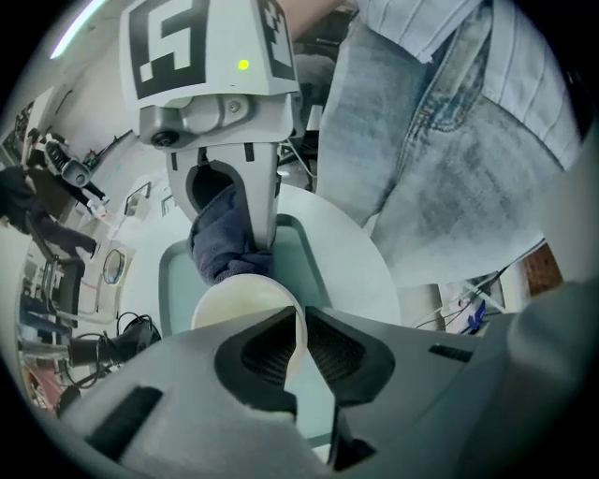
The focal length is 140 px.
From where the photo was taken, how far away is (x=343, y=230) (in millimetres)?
221

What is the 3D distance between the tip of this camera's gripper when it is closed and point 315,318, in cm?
1.6

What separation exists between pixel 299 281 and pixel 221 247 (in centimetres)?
11.6

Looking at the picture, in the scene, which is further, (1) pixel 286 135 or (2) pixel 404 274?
(2) pixel 404 274

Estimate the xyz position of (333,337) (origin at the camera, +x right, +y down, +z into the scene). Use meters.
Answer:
(0.020, 0.057, 0.070)

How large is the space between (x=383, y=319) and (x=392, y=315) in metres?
0.017

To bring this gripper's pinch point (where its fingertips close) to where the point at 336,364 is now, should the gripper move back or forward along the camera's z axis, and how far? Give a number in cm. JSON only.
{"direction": "back", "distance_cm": 4.6}

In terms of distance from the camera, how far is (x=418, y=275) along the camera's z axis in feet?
0.653

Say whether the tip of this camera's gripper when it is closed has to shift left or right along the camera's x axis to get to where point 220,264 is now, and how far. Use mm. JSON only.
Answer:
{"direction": "left", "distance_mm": 68}

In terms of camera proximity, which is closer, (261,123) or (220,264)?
(261,123)

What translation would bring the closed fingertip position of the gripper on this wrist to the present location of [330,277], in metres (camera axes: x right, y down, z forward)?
(0.036, 0.001, 0.078)

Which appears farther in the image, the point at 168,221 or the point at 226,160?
the point at 168,221

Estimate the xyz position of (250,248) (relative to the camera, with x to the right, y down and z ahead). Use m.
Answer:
(-0.043, 0.009, 0.123)

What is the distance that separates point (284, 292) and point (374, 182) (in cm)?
21.1

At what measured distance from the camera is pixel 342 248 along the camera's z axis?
0.208 metres

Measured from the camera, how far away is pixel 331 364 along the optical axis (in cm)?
6.9

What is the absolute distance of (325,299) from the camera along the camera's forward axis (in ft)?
0.574

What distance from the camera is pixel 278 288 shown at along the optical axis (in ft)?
0.382

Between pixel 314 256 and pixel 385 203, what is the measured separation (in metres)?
0.164

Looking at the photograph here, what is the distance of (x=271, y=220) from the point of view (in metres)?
0.111

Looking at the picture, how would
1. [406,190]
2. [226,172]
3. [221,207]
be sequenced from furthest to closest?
[406,190], [221,207], [226,172]

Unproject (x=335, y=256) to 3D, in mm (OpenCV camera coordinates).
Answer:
(54, 28, 202)

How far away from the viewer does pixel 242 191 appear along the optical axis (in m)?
0.095

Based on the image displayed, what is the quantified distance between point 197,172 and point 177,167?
2.0 cm

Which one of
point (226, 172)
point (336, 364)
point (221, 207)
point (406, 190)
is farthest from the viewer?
point (406, 190)

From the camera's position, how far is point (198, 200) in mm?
106

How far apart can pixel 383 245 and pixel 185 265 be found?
1.133 feet
